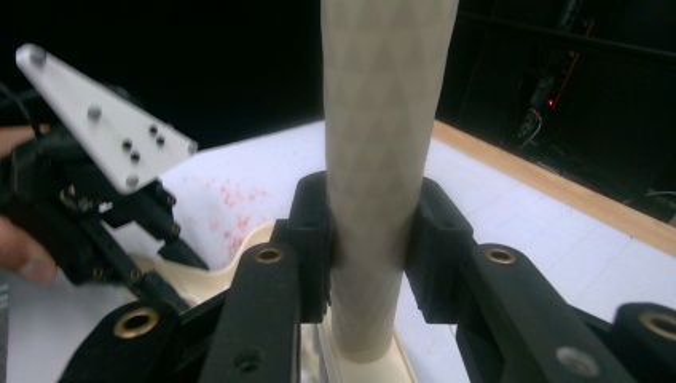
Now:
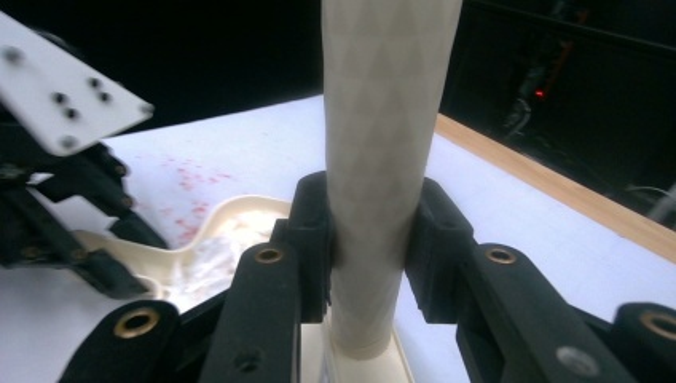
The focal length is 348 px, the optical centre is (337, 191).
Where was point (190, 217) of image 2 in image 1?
[235, 230]
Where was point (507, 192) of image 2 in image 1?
[521, 200]
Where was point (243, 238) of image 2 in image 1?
hidden
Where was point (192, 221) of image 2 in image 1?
[237, 233]
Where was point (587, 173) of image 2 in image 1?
[604, 179]
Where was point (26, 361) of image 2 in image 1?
hidden
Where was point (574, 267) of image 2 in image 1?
[587, 267]
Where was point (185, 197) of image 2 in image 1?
[226, 214]
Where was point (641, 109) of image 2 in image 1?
[656, 114]
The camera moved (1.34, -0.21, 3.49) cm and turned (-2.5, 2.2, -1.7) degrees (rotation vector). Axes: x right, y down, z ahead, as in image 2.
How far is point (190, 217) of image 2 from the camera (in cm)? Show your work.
In image 1: (235, 230)
Lens distortion: small
With the camera's turn undone = (235, 230) rotated by (2.5, -2.2, 1.7) degrees = (220, 212)
Parallax in x = 220 − 190 = 30 px
Pixels from centre = 220 − 337 = -117 px
Depth = (focal length × move right − pixels from centre × move ahead) ÷ parallax = (348 × 1.34 − (-117) × 3.49) ÷ 30 = (466.32 − (-408.33)) ÷ 30 = 874.65 ÷ 30 = 29.2 cm
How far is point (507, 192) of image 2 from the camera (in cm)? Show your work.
In image 1: (521, 200)
Lens distortion: small
With the camera's turn undone = (521, 200) rotated by (2.5, -2.2, 1.7) degrees = (504, 190)
Parallax in x = 504 − 507 = -3 px, too small to triangulate
Estimated depth ≈ 36.9 cm
